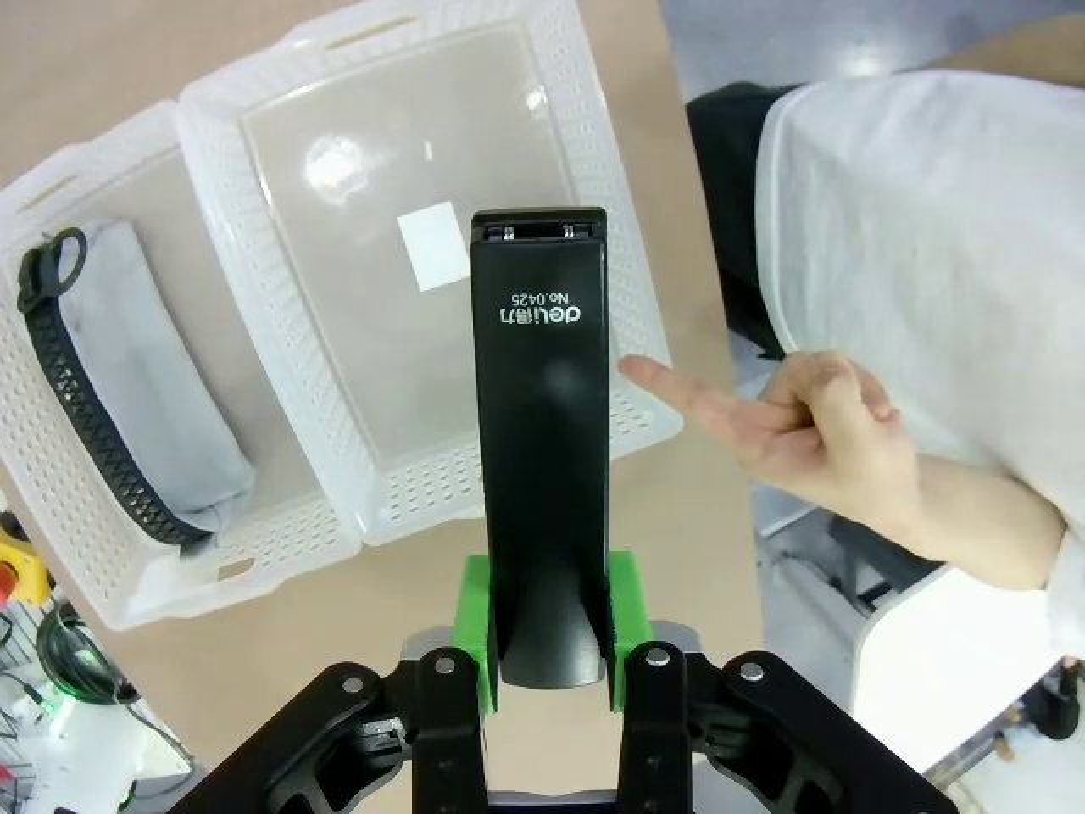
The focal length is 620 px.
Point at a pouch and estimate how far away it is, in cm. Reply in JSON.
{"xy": [150, 382], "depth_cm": 34.1}
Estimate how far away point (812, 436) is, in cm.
26.8
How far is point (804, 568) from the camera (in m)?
1.66
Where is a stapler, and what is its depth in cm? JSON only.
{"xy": [543, 426], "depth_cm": 12.2}
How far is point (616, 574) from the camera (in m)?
0.13
